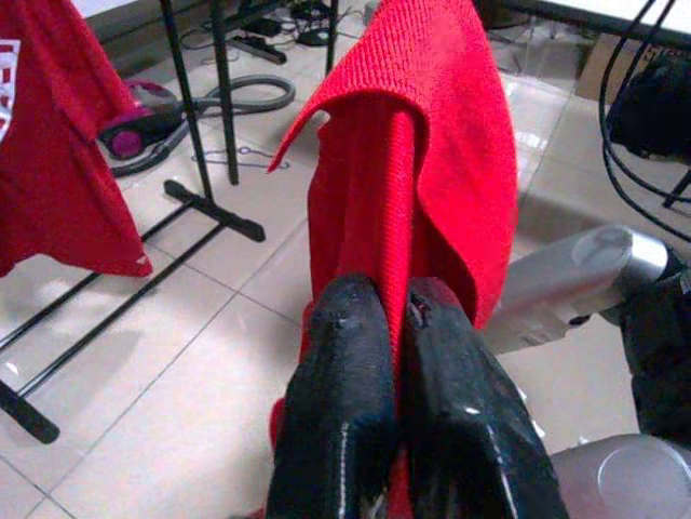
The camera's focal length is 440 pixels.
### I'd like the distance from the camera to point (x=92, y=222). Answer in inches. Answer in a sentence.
Looking through the camera, point (x=92, y=222) is about 33.8 inches away.

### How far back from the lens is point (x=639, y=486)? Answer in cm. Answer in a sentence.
The range from the camera to point (x=639, y=486) is 28.8 centimetres.

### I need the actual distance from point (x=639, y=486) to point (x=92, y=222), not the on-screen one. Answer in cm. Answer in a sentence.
The estimated distance from point (x=92, y=222) to point (x=639, y=486) is 93.0 centimetres.

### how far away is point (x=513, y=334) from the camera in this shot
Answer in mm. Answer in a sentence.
Relative to the camera, point (x=513, y=334) sits at a depth of 474 millimetres.

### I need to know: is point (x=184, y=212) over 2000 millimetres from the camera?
no

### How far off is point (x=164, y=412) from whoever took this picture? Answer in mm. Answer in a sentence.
In camera coordinates, point (x=164, y=412) has a depth of 915 millimetres.

